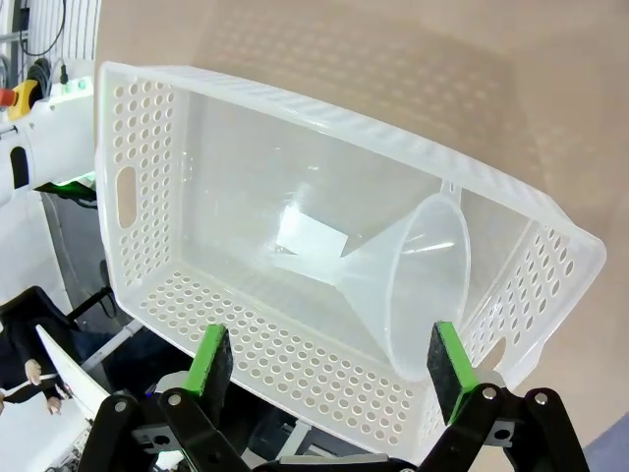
[request] How much distance lies between point (491, 185) and point (49, 457), point to point in millimeters?
[reply] 4475
[request] Point (49, 457) is how far from the camera in millimeters?
[reply] 2495
[request] Give the depth of point (545, 375) relative to the camera. Answer in millimeters.
[reply] 229
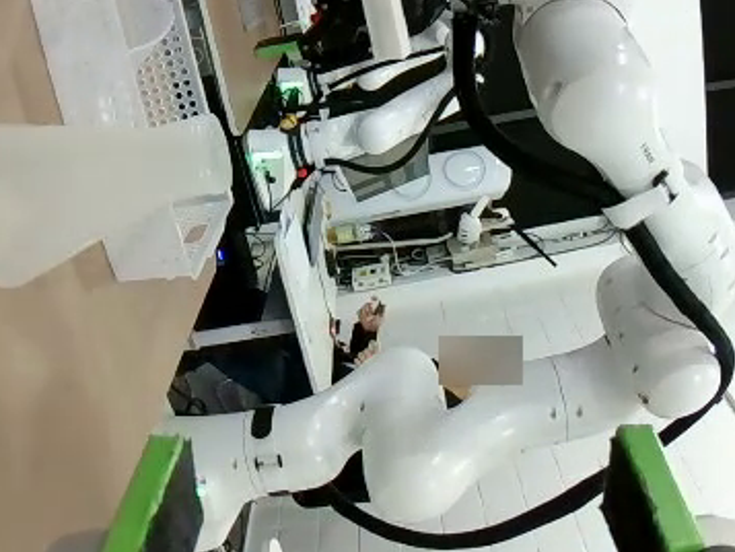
[request] How much distance lies between point (375, 143) and point (289, 254), point to point in millimeters?
[reply] 391
[request] Point (289, 254) is how far from the camera in millimeters?
[reply] 2064
[request] Give the depth of point (262, 83) relative to the camera. Answer in millimeters.
[reply] 2120
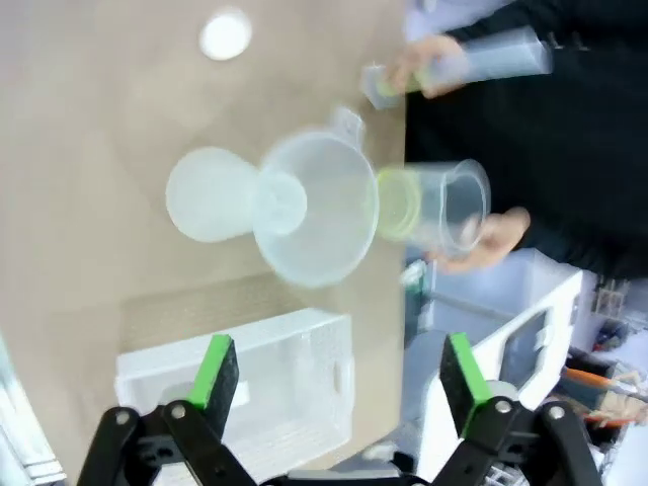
[request] How much distance lies between the flask at (209, 193) and point (502, 37), point to point in millimeters?
[reply] 456
[request] The flask at (209, 193) is how far from the camera in millimeters?
[reply] 394
[request] Give the depth of point (515, 188) relative to the camera. Answer in millimeters.
[reply] 495
